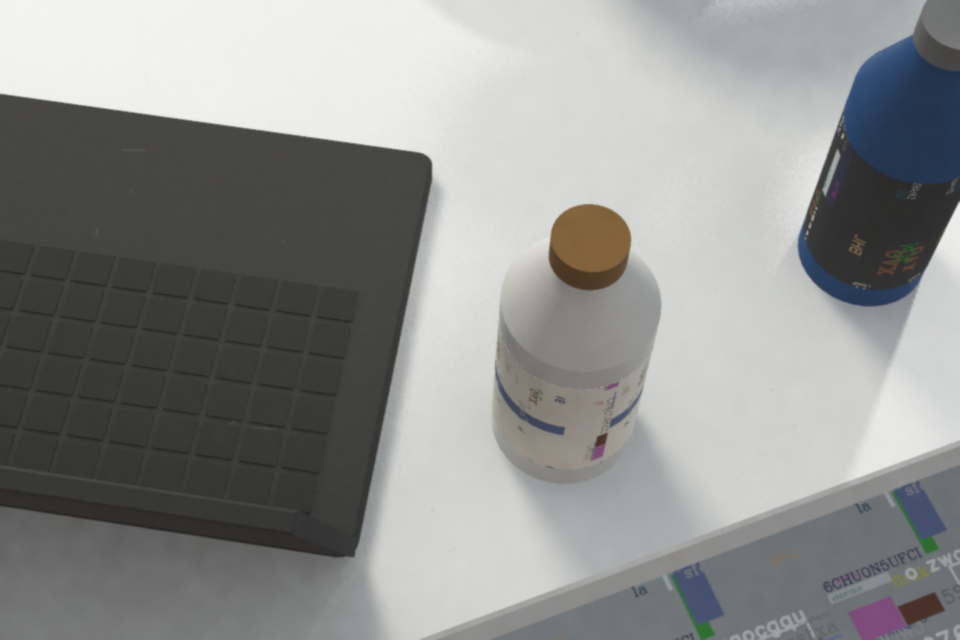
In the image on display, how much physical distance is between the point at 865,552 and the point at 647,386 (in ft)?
2.340

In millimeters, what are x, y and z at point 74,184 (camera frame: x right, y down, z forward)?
(-192, -64, 785)

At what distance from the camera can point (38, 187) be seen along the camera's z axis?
0.783 m

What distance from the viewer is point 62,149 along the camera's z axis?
0.795 meters

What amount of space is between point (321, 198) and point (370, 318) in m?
0.070

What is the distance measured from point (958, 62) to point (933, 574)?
832 millimetres

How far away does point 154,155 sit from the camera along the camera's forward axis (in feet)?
2.606

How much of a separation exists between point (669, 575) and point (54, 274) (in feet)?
2.480

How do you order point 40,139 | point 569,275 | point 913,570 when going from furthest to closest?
point 913,570
point 40,139
point 569,275

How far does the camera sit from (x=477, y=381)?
2.466 ft

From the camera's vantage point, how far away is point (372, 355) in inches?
29.26

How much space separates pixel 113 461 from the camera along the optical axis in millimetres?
713

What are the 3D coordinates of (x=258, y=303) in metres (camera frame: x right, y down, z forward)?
(-0.101, -0.007, 0.754)

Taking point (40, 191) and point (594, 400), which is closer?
point (594, 400)

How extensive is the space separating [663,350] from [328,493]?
0.556 feet

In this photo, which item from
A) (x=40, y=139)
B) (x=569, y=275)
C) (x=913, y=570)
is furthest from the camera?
(x=913, y=570)

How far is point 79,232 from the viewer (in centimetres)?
77.1

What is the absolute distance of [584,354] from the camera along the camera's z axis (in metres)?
0.634

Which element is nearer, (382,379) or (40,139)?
(382,379)

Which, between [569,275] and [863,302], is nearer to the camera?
[569,275]

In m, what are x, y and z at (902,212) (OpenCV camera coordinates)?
(0.181, -0.046, 0.709)

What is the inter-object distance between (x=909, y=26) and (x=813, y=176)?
11.3 cm

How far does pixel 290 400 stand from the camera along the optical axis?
730mm
